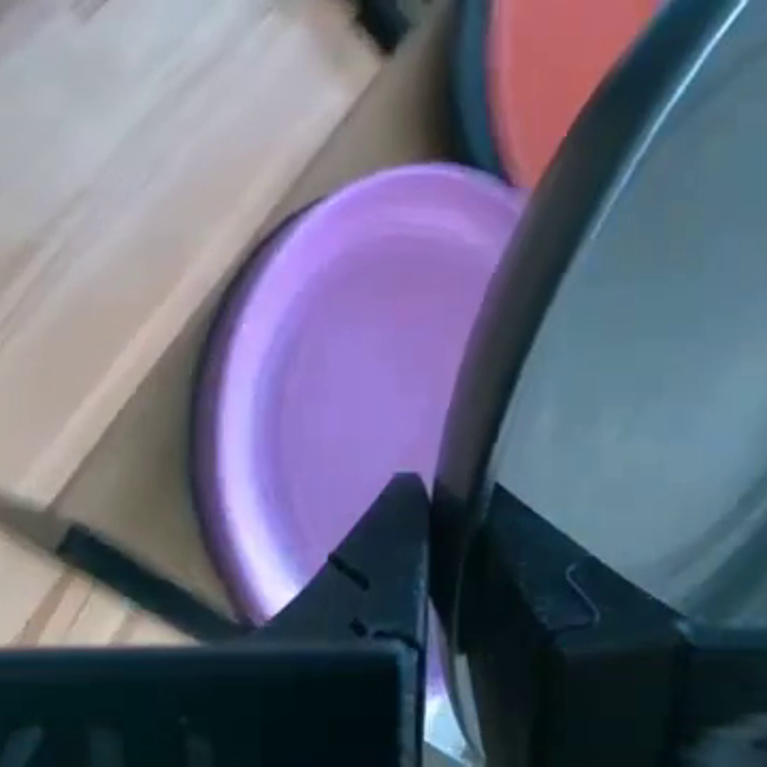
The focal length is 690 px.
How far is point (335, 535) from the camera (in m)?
0.257
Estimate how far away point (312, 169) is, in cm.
28.3
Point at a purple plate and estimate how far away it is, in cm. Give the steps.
Position in the image: (341, 331)
Opposite edges: (251, 617), (399, 168)
Apparent span = sqrt((399 - 251)^2 + (617 - 168)^2) = 473 px
Physical span: about 16.2 cm
Distance from the camera = focal length * physical span / apparent span = 690 * 16.2 / 473 = 23.6 cm
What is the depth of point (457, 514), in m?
0.088
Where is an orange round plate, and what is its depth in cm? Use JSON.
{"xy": [559, 39], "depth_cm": 31.7}
